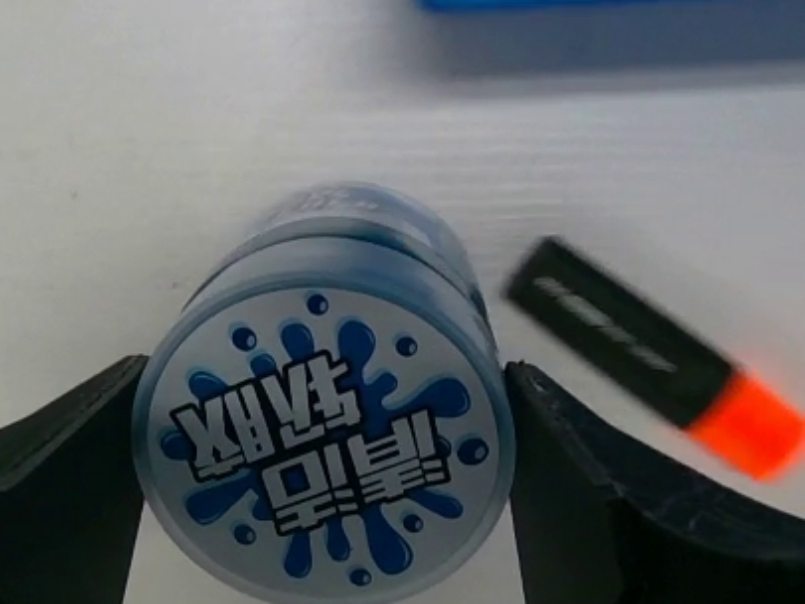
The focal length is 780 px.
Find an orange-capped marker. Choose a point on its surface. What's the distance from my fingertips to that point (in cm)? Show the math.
Where the fingertips would meet: at (328, 377), depth ≈ 14.9 cm
Orange-capped marker: at (599, 316), depth ≈ 23.4 cm
Ahead = object depth − fingertip depth = 23.4 − 14.9 = 8.5 cm
Right of the fingertips ≈ 7.8 cm
Down from the fingertips ≈ -0.9 cm
Total distance = √(ahead² + right² + down²) = √(8.5² + 7.8² + (-0.9)²) = 11.6 cm
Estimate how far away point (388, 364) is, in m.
0.121
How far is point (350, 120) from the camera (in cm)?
23.4
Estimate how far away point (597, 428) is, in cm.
10.6
